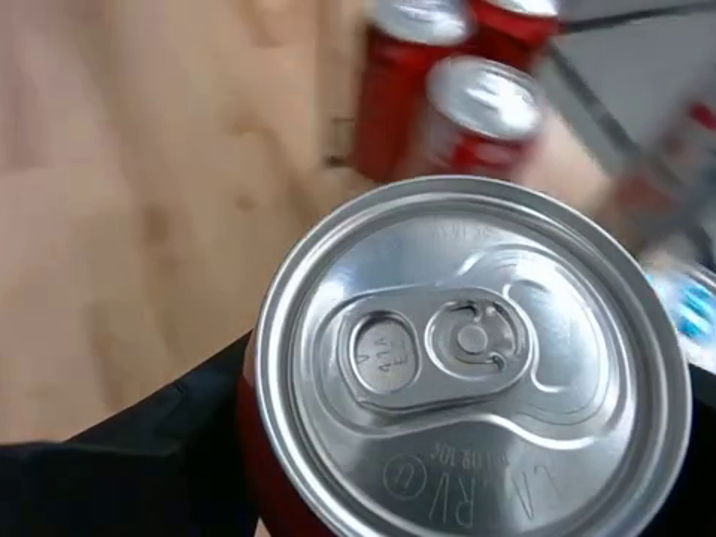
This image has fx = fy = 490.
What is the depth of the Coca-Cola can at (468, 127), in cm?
24.1
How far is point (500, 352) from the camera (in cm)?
6.4
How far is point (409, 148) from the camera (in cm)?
27.4
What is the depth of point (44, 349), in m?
0.31
